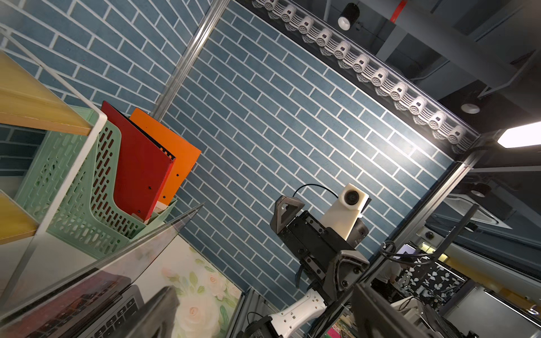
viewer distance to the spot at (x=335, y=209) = 313 millimetres.
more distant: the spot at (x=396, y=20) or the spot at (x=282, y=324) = The spot at (x=396, y=20).
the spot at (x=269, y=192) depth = 745 millimetres.
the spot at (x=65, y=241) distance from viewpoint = 452 millimetres.
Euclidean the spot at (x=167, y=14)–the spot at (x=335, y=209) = 742 millimetres.
